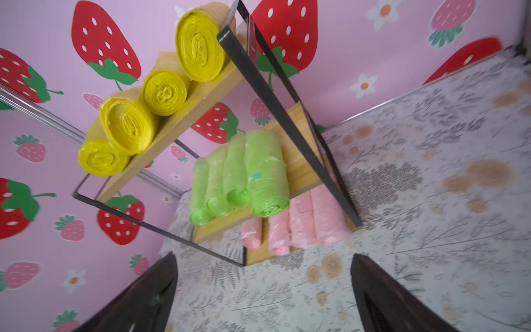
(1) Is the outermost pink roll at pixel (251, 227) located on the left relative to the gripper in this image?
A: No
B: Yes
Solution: B
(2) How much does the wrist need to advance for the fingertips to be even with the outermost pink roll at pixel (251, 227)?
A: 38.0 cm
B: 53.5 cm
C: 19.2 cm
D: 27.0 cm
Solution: D
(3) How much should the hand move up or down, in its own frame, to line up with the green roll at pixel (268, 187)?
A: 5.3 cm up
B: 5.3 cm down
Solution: B
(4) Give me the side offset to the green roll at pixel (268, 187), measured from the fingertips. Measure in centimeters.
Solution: 0.7 cm to the right
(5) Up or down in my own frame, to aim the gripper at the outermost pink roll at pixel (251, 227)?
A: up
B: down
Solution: B
